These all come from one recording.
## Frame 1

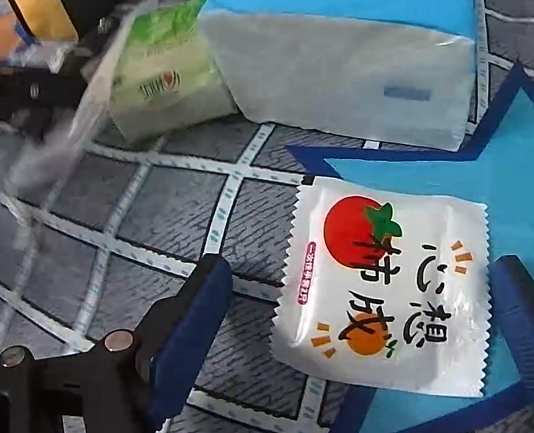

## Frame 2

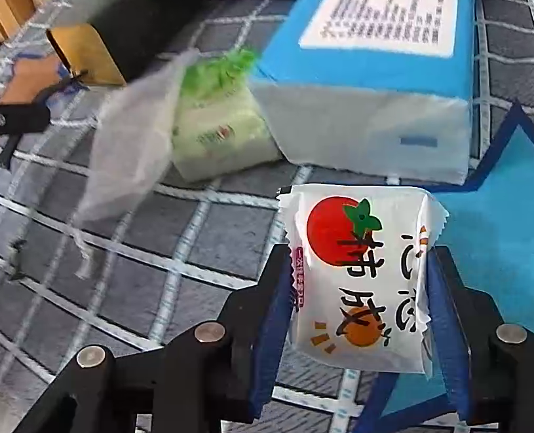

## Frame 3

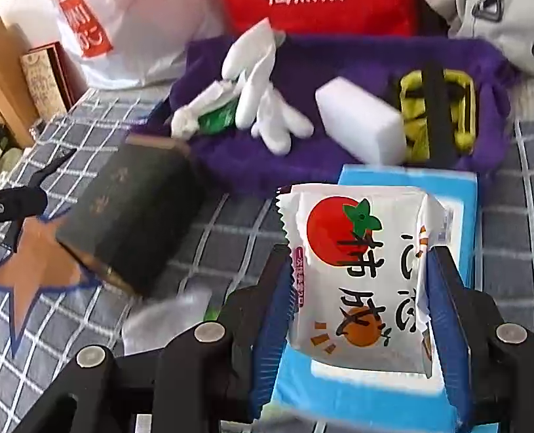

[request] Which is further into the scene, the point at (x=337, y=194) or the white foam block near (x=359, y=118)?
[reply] It's the white foam block near (x=359, y=118).
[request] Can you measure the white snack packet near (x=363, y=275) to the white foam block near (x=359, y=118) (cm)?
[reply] approx 20.7 cm
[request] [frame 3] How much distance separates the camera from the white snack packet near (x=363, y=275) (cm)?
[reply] 11.3 cm from the camera.
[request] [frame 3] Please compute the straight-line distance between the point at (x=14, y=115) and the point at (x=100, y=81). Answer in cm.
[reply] Straight line: 53.4 cm.
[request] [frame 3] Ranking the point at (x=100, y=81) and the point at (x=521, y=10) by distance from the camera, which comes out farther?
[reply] I'd go with the point at (x=100, y=81).
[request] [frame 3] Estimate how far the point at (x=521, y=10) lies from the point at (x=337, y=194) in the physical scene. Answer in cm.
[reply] Close to 33.9 cm.
